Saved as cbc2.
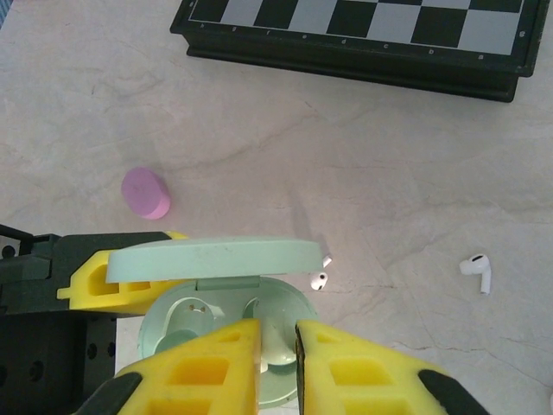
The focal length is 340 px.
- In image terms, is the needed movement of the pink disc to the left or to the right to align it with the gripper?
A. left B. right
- B.
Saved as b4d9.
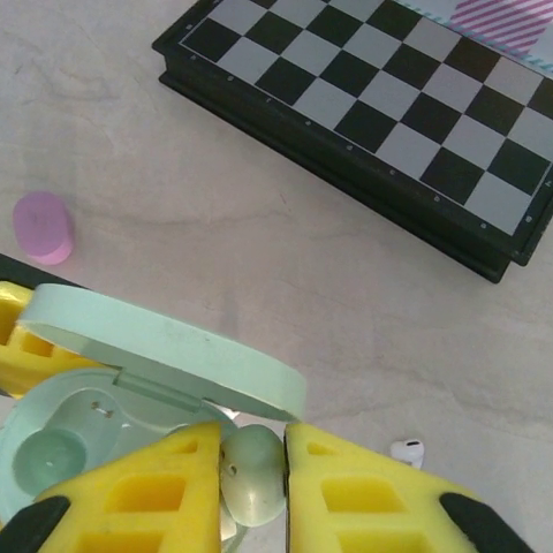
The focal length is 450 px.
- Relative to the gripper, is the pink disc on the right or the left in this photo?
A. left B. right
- A.
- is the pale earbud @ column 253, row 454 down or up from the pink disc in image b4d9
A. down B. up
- A.
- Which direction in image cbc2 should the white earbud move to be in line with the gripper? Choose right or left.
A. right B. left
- B.
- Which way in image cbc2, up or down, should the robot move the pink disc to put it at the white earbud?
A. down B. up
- A.
